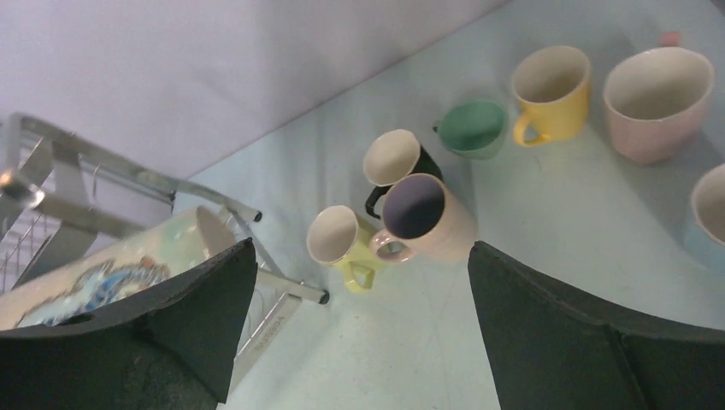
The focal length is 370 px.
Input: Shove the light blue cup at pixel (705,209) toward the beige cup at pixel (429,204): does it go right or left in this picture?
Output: Left
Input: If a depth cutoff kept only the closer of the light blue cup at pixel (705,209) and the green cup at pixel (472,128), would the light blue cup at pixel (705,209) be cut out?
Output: No
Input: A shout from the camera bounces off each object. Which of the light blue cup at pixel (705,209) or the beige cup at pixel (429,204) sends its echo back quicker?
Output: The light blue cup
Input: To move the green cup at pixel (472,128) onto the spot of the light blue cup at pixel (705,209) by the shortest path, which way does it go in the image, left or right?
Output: Right
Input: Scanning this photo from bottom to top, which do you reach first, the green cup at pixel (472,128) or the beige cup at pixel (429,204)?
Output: The beige cup
